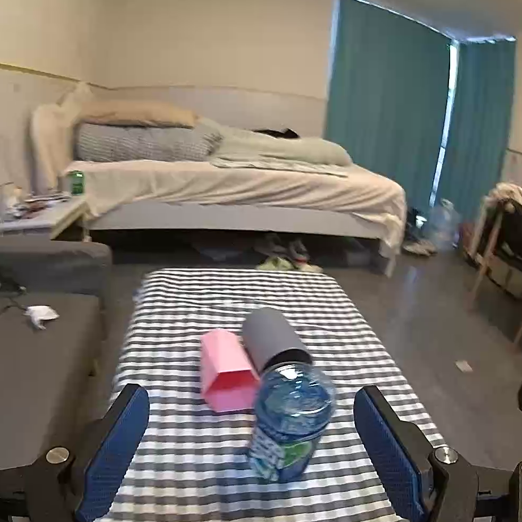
Can you estimate how long the pink angular cup seen at (229, 369) is? Tell me briefly.
10.1 centimetres end to end.
how far is it the grey round cup seen at (271, 336) to the checked table seen at (209, 513)
Tell me briefly.
Around 21.8 centimetres.
distance camera the pink angular cup seen at (229, 369)
Tell me briefly.
Estimated at 34.3 centimetres.
